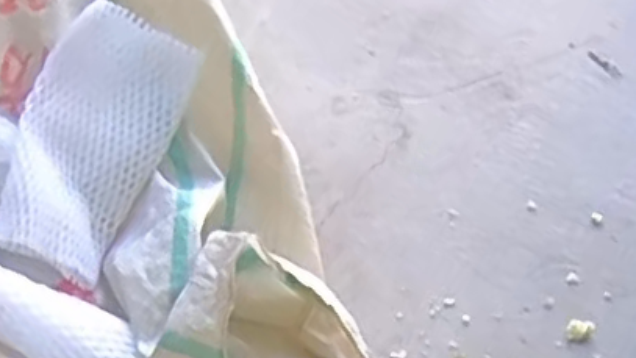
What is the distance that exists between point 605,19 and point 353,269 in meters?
0.62

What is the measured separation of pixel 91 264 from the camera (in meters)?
0.94

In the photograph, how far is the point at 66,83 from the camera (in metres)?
0.96

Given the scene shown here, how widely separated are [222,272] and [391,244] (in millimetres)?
315

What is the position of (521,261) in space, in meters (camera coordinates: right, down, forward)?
(0.244, 0.100, 1.046)

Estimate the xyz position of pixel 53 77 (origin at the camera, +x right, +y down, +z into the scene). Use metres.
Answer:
(-0.285, -0.110, 0.949)

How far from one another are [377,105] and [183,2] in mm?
311

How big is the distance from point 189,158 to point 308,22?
0.39 m

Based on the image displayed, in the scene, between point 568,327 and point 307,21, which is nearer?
point 568,327

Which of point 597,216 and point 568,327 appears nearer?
point 568,327

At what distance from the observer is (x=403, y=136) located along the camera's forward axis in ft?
3.77

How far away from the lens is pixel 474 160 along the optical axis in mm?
1136

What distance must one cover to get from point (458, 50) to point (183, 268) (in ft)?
2.08

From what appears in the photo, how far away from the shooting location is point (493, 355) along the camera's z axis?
0.96 m

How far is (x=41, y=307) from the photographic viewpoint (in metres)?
0.82

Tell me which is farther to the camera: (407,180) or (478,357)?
(407,180)

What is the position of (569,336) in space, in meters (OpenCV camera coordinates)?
(0.285, 0.179, 0.983)

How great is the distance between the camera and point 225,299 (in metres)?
0.78

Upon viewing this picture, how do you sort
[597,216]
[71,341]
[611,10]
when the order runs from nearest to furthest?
[71,341], [597,216], [611,10]

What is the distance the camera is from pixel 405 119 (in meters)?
1.17

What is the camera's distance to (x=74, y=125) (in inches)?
37.62

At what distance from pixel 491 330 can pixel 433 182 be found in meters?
0.21

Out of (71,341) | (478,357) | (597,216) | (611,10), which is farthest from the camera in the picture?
(611,10)
